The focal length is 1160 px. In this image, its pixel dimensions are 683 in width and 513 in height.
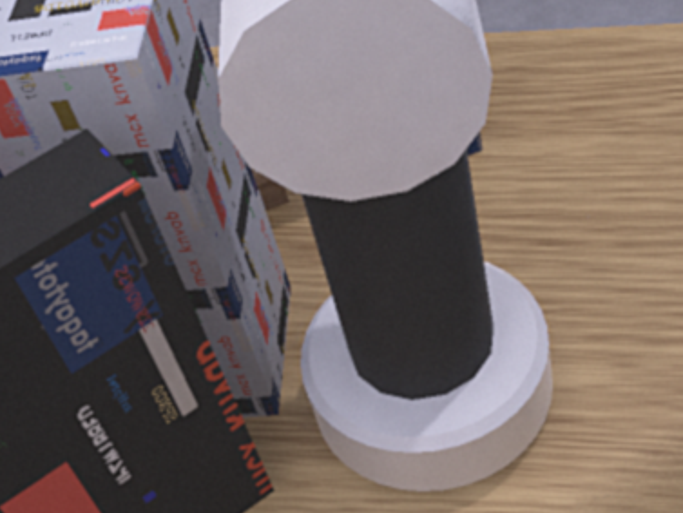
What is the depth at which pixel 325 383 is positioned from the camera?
44.6 cm

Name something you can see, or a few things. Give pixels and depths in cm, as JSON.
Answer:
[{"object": "box", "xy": [60, 374], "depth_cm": 35.7}]

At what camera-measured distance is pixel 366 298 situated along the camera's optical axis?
0.394 meters

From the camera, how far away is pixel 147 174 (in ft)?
1.254

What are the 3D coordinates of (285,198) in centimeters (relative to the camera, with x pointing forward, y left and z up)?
(56.6, 2.8, 2.8)

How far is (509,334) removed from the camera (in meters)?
0.445

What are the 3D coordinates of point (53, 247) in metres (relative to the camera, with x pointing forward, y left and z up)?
(0.329, 0.082, 0.003)

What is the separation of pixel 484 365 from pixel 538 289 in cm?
7.7

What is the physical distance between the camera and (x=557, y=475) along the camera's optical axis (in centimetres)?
43.9

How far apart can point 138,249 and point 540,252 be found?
0.225 meters

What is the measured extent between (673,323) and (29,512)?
10.38 inches

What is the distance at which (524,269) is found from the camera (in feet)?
1.678

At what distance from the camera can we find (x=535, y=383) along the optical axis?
0.431 m

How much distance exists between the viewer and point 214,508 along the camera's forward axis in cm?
44.1
